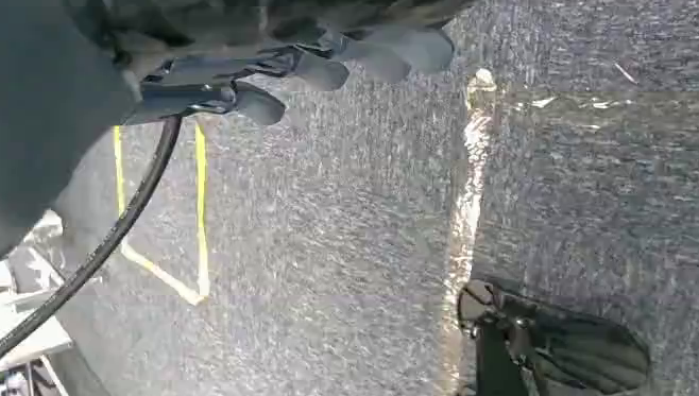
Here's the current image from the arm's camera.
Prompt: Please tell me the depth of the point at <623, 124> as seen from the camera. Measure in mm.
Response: The z-distance from the camera to the point at <623, 124> is 553 mm.

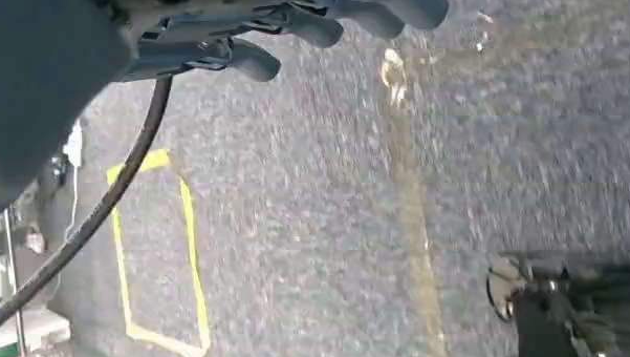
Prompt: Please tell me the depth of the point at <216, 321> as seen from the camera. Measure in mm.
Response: The z-distance from the camera to the point at <216, 321> is 1395 mm.

